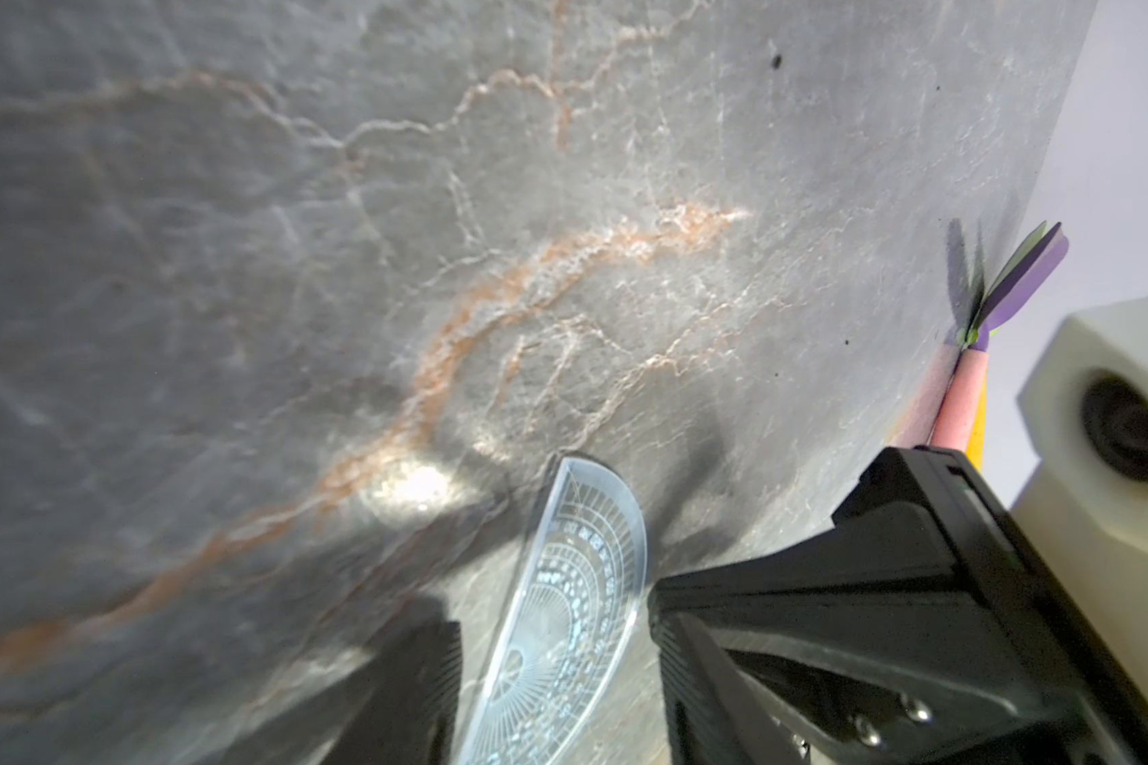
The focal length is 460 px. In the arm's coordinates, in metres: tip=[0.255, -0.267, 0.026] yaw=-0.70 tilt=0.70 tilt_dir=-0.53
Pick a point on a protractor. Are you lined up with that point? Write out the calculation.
Protractor: at (563, 617)
Where the gripper would land if lowered vertically: (507, 595)
Error right in the picture ≈ 0.017 m
Error up in the picture ≈ -0.017 m
Picture right, in the arm's axes = (cos(yaw), sin(yaw)) = (cos(-0.70), sin(-0.70)) = (0.765, -0.644)
Picture up, in the arm's axes = (-sin(yaw), cos(yaw)) = (0.644, 0.765)
Move = error right × picture right + error up × picture up = 0.017 × (0.765, -0.644) + (-0.017) × (0.644, 0.765) = (0.002, -0.024) m
Target = tip + move = (0.255, -0.267) + (0.002, -0.024) = (0.257, -0.291) m
Distance to move = √(0.002² + (-0.024)²) = 0.024 m
Lined up (within 0.02 m)? 0.024 ≥ 0.02, so no
